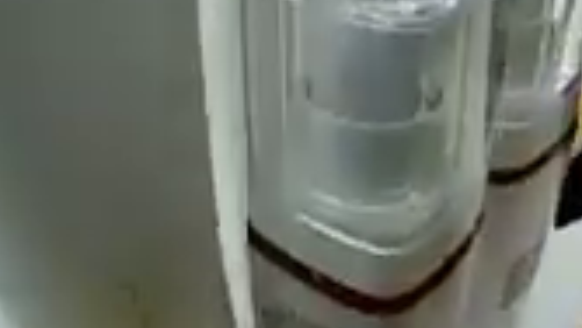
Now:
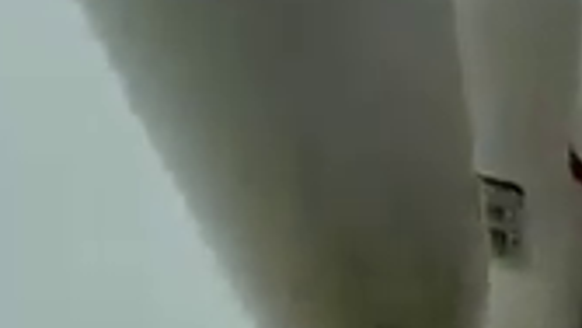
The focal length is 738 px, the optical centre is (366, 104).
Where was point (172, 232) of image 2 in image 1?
hidden
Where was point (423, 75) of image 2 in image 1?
[126, 82]
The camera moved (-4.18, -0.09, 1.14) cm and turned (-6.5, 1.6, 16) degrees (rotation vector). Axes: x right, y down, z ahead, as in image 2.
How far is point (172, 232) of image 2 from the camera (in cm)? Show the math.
In image 1: hidden, so can't triangulate
Estimated depth ≈ 20.7 cm
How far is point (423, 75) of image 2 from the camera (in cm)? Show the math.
In image 1: (126, 82)
Lens distortion: too large to triangulate
Estimated depth ≈ 8.2 cm
